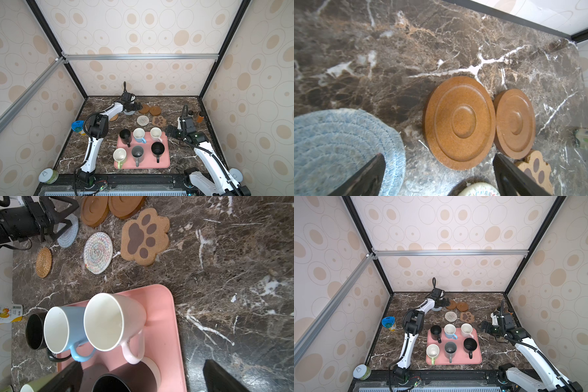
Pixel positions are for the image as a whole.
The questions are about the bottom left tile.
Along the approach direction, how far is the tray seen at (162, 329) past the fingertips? 135 mm
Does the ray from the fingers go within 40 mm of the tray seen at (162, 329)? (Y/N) N
